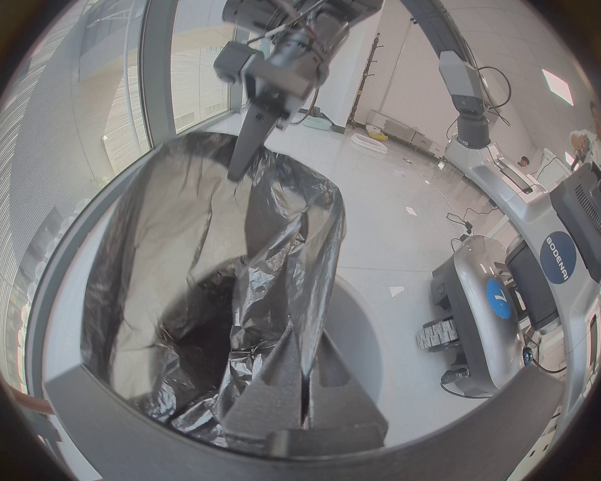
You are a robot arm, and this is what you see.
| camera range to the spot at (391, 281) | 50.9 centimeters |
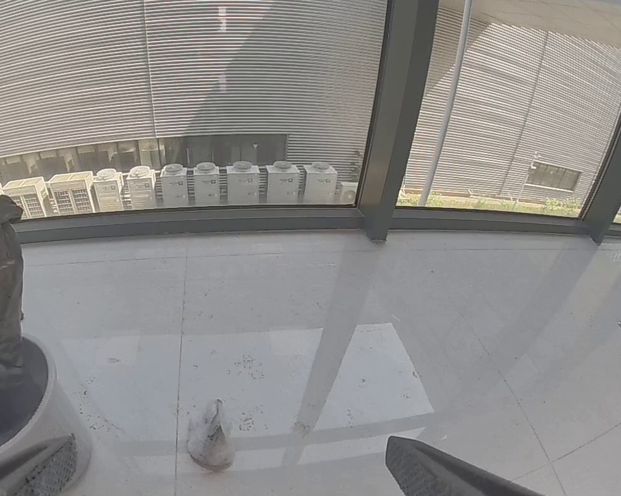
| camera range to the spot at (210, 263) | 98.4 centimeters |
